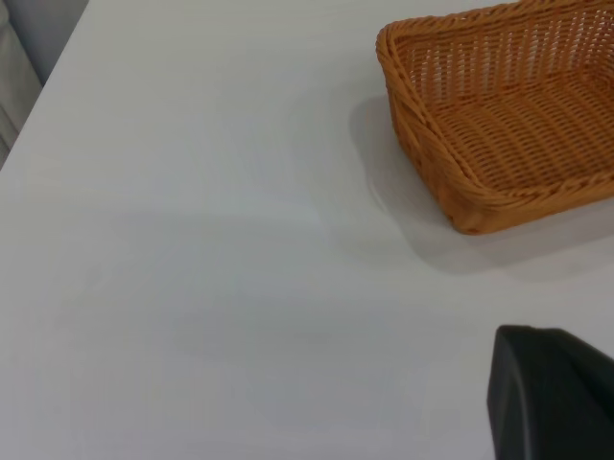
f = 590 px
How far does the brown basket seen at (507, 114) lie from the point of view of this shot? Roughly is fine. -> Around 0.55 metres.
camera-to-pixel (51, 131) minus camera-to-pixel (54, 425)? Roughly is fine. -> Around 0.14 metres.
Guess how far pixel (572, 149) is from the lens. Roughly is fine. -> Around 0.53 metres.
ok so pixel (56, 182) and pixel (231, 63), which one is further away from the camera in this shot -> Pixel (231, 63).
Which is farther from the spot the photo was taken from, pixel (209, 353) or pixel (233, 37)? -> Pixel (233, 37).
